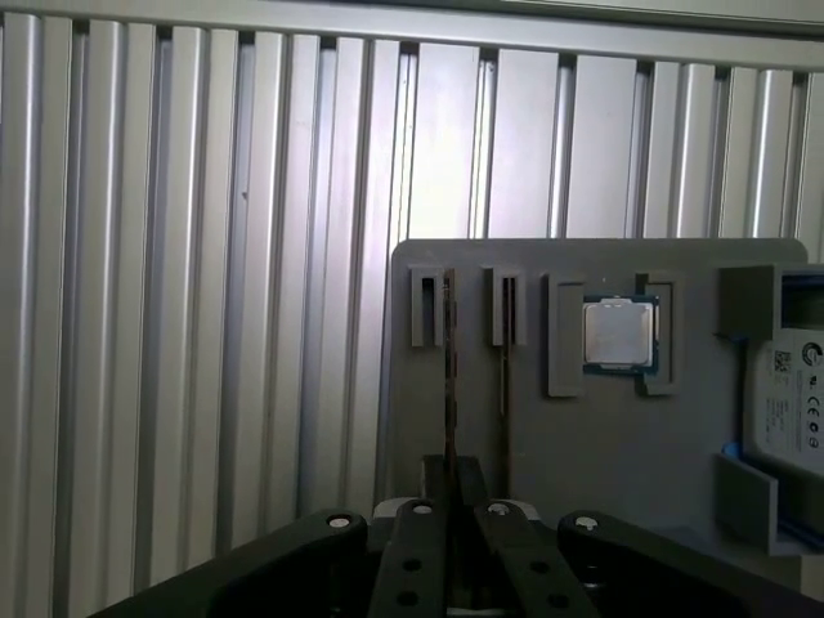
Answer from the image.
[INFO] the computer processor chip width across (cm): 3.2
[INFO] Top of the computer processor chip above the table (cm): 1.6
